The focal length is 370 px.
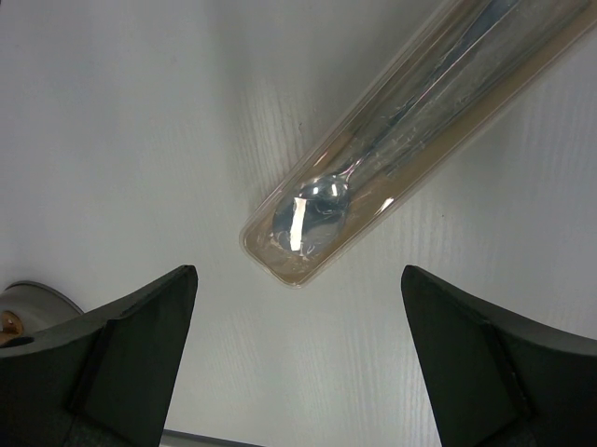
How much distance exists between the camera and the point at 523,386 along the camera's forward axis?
0.069 meters

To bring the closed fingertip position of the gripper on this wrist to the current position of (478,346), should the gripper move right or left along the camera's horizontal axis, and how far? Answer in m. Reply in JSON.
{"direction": "right", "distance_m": 0.044}

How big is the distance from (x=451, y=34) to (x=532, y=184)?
0.279 feet

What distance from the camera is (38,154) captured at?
0.256 m

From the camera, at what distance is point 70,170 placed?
255 mm

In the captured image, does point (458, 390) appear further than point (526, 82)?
No

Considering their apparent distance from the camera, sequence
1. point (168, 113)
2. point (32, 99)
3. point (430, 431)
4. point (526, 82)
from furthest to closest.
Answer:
1. point (430, 431)
2. point (32, 99)
3. point (168, 113)
4. point (526, 82)

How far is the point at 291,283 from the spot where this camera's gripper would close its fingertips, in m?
0.070

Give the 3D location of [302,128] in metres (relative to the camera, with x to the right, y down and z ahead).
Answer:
(0.000, -0.055, 0.204)

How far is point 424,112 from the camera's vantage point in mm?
171

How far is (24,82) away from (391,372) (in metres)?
0.314

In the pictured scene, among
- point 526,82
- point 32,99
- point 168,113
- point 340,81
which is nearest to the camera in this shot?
point 526,82

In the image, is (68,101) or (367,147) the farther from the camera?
(68,101)

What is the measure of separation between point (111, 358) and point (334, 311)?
180mm

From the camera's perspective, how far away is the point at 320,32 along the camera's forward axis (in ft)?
0.584

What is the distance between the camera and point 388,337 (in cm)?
24.7

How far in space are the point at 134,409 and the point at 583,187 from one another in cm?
21.1

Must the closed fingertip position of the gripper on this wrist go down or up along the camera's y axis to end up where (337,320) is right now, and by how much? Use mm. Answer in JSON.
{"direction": "down", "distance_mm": 45}

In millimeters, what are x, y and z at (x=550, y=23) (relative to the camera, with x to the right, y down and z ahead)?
(102, -83, 148)

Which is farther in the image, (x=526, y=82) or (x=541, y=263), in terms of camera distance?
(x=541, y=263)

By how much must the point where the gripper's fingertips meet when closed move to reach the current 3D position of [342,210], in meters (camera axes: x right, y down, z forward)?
(0.023, -0.028, 0.047)

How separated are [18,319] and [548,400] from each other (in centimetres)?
37.9

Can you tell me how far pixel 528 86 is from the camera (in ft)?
0.518

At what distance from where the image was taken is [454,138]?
0.172 meters

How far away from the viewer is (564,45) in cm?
14.8

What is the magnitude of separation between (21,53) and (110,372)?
240 millimetres

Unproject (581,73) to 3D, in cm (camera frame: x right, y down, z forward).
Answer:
(12.2, -6.8, 15.8)
